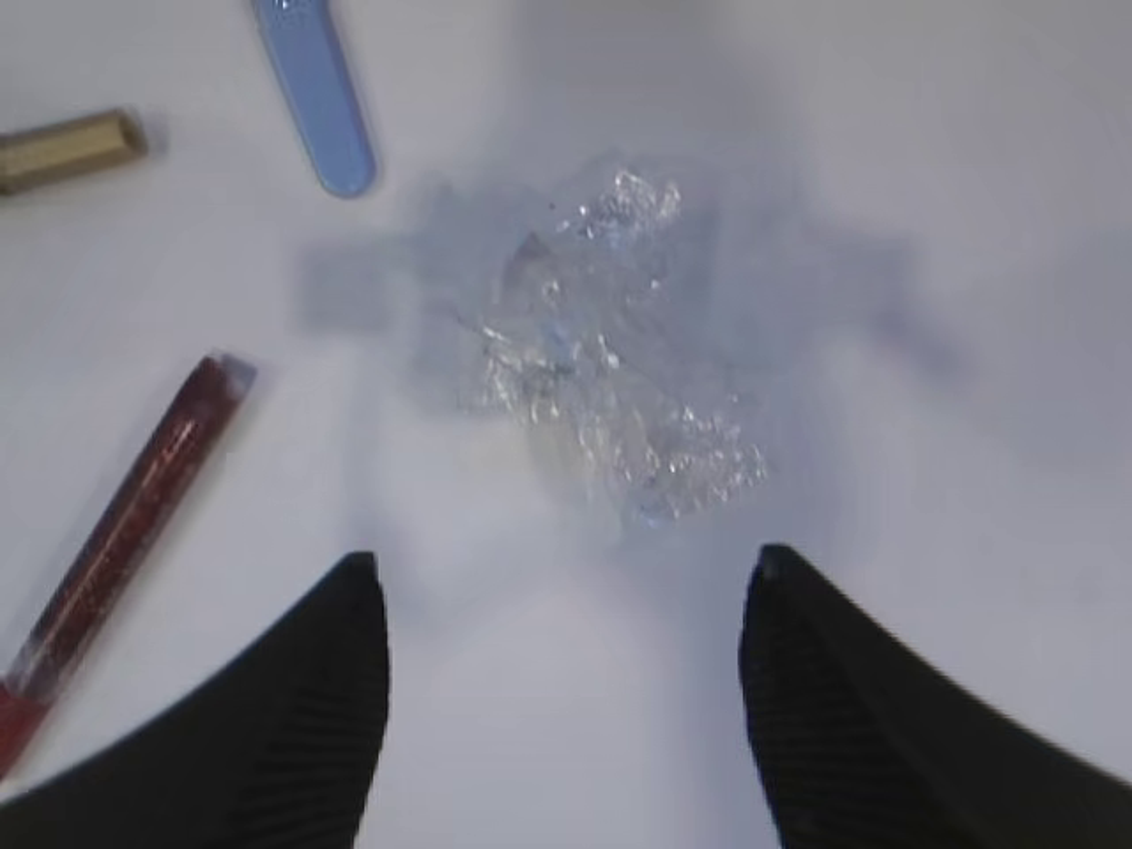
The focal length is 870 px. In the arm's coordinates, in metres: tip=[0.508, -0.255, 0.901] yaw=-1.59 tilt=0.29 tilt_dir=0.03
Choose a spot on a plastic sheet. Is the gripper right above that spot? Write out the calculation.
Plastic sheet: pixel (595, 372)
Where the gripper would land: (559, 426)
Offset right in the image: about 0.010 m
Offset up in the image: about 0.014 m
Image right, in the arm's axes = (cos(yaw), sin(yaw)) = (cos(-1.59), sin(-1.59)) = (-0.019, -1.000)
Image up, in the arm's axes = (-sin(yaw), cos(yaw)) = (1.000, -0.019)
Move = offset right * image right + offset up * image up = 0.010 * (-0.019, -1.000) + 0.014 * (1.000, -0.019) = (0.014, -0.010) m
Target = tip + move = (0.508, -0.255) + (0.014, -0.010) = (0.522, -0.265) m
Distance to move = sqrt(0.014^2 + (-0.010)^2) = 0.017 m
Lined up (within 0.02 m)? 0.017 < 0.02, so yes
